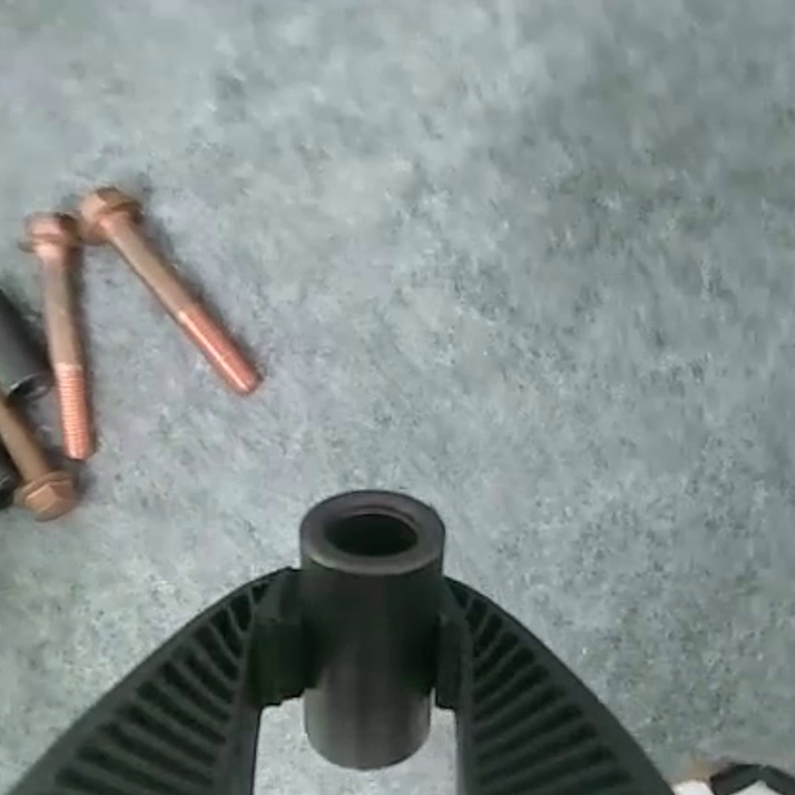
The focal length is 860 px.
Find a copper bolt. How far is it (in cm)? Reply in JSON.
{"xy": [52, 239], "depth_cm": 26.3}
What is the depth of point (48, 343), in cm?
27.7
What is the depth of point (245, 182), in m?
0.262
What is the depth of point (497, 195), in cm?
24.5
